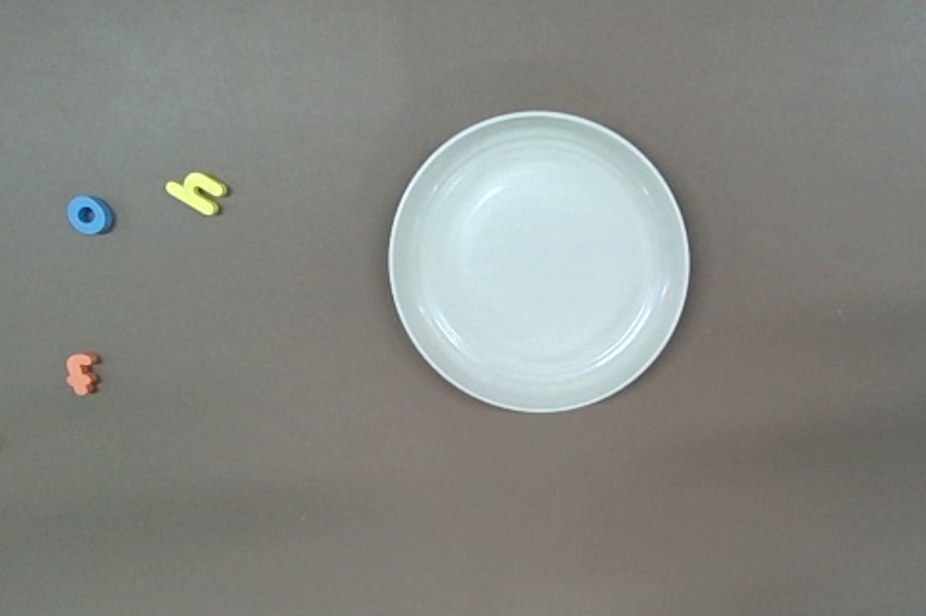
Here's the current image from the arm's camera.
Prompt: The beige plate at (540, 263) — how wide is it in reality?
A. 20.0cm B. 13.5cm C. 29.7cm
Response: A

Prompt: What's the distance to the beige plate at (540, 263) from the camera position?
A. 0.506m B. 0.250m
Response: A

